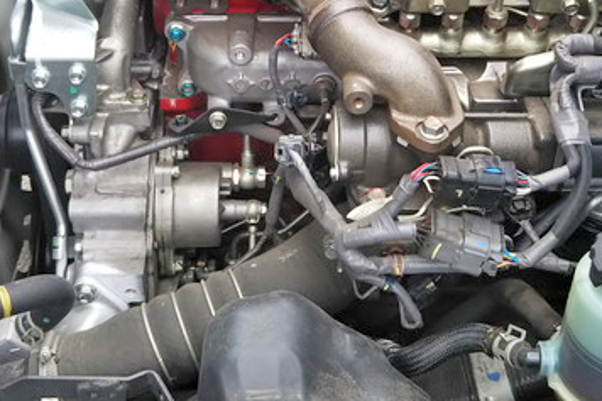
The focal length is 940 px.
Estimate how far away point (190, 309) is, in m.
0.716
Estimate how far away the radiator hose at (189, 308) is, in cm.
75.5
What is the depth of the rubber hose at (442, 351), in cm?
71.0
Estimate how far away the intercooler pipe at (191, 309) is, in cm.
75.5
